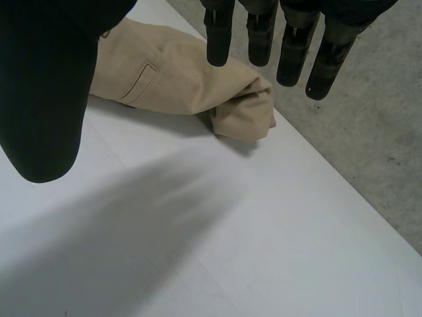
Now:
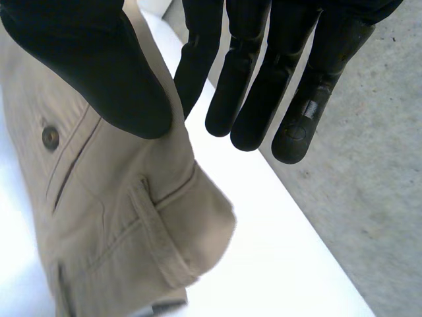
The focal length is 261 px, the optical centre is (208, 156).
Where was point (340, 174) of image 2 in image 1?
[357, 100]
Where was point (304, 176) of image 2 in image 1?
[316, 111]
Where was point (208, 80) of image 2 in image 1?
[189, 24]
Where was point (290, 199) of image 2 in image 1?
[303, 140]
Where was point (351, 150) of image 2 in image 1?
[367, 70]
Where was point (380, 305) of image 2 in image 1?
[415, 233]
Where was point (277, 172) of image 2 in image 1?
[283, 113]
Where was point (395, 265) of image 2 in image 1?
out of view
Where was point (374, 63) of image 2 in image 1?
out of view
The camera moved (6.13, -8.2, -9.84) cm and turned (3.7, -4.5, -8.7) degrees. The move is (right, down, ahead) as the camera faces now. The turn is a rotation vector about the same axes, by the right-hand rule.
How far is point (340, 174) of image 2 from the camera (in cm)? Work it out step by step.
Match in image 1: (357, 100)
Lens distortion: small
With the camera's turn undone = (357, 100) rotated by (-3.7, 4.5, 8.7) degrees = (390, 141)
Shift in x = 390 - 340 = 50 px
Pixels from centre = 390 - 208 = 182 px
Depth = (focal length * move right - pixels from centre * move ahead) / shift = (261 * 6.13 - 182 * (-9.84)) / 50 = (1599.93 - (-1790.88)) / 50 = 3390.81 / 50 = 67.8 cm
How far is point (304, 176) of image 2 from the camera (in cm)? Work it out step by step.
Match in image 1: (316, 111)
Lens distortion: small
With the camera's turn undone = (316, 111) rotated by (-3.7, 4.5, 8.7) degrees = (344, 146)
Shift in x = 344 - 304 = 40 px
Pixels from centre = 344 - 208 = 136 px
Depth = (focal length * move right - pixels from centre * move ahead) / shift = (261 * 6.13 - 136 * (-9.84)) / 40 = (1599.93 - (-1338.24)) / 40 = 2938.17 / 40 = 73.5 cm
